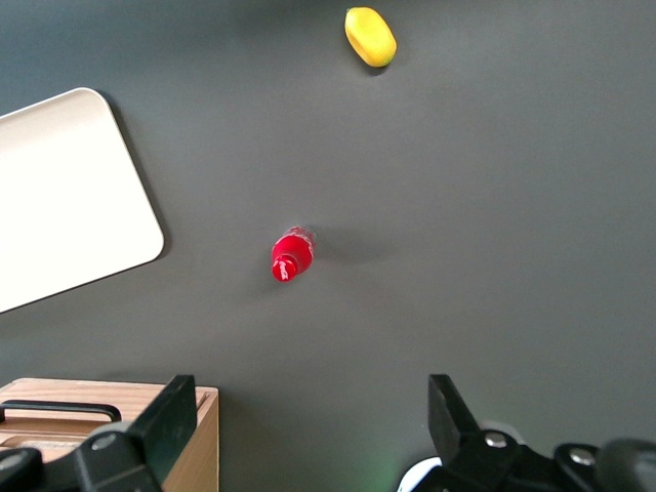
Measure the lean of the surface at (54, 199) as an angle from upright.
Roughly 89°
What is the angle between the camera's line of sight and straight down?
Roughly 9°
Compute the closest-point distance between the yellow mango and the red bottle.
Roughly 24.3 cm
